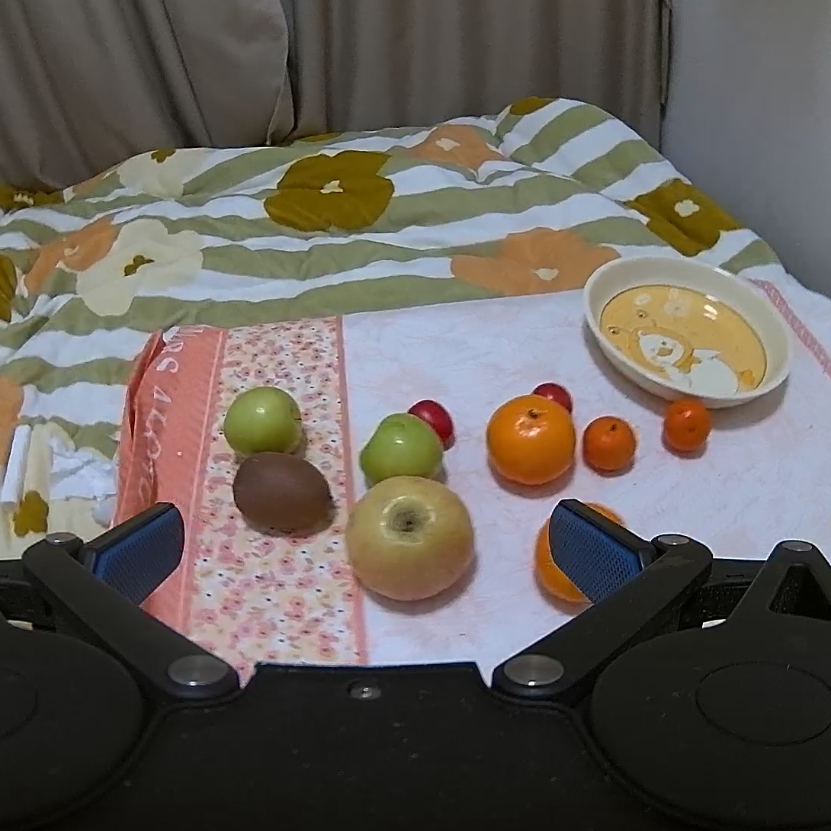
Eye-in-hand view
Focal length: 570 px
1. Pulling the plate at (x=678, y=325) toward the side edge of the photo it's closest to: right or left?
Right.
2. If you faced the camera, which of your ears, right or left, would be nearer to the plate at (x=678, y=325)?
Left.
